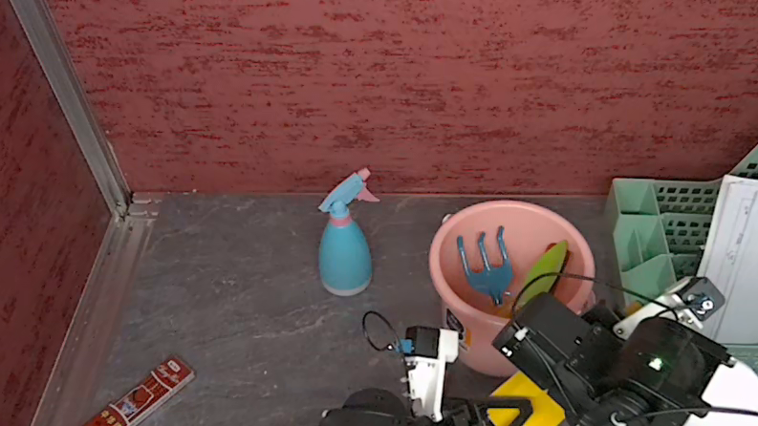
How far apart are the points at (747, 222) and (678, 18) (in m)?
0.327
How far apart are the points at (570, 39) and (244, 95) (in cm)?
51.3
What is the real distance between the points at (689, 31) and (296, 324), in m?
0.731
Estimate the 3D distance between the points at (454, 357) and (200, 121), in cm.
68.9
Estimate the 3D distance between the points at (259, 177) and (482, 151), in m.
0.397
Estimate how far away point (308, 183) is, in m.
1.253
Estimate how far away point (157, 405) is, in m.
0.960
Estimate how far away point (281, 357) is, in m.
1.022
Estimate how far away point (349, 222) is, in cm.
102.0
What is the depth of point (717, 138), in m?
1.171
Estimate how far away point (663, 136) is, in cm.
116.9
